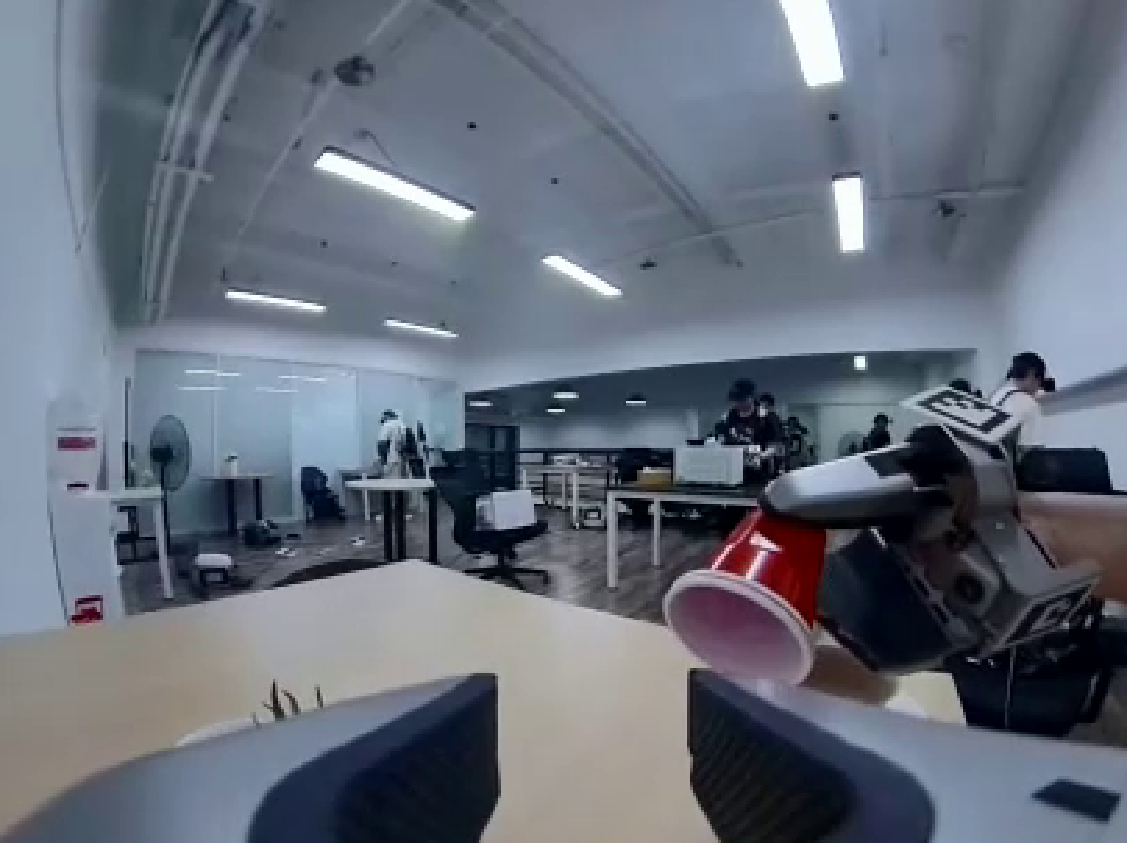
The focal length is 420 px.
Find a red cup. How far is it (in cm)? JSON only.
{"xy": [741, 613], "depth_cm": 17.0}
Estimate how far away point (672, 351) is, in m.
5.117
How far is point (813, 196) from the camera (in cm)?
317.8
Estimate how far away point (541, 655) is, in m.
0.496
